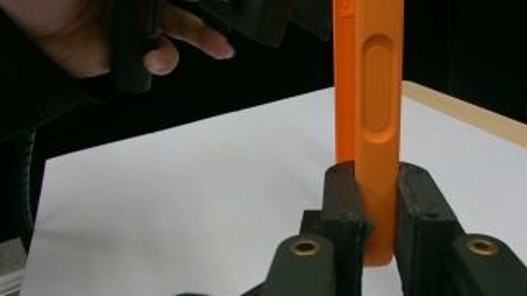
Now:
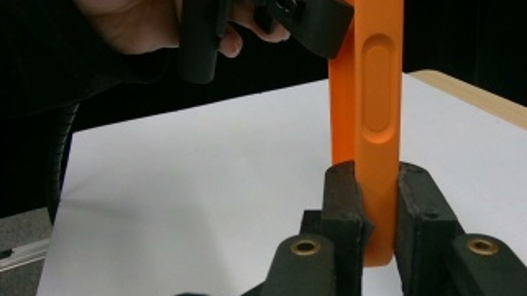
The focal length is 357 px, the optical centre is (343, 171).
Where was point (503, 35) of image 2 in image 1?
[473, 43]
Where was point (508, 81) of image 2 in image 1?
[481, 87]
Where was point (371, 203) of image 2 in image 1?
moved
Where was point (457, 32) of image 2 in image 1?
[429, 41]
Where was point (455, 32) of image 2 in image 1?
[428, 42]
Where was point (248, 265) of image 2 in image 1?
[231, 284]
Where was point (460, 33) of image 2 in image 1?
[433, 43]
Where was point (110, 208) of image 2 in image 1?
[87, 234]
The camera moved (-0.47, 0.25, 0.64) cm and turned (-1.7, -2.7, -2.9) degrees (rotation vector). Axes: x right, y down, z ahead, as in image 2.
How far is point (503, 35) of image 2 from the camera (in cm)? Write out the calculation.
Same point in image 1: (473, 43)
Lens distortion: small
Without the rotation = (473, 43) rotated by (1.7, 2.7, 2.9) degrees = (501, 36)
Disparity in x = 501 − 503 = -2 px, too small to triangulate
Estimated depth ≈ 149.3 cm
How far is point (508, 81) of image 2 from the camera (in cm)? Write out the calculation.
Same point in image 1: (481, 87)
Lens distortion: small
Without the rotation = (481, 87) rotated by (1.7, 2.7, 2.9) degrees = (506, 82)
Disparity in x = 506 − 508 = -2 px, too small to triangulate
Estimated depth ≈ 157.3 cm
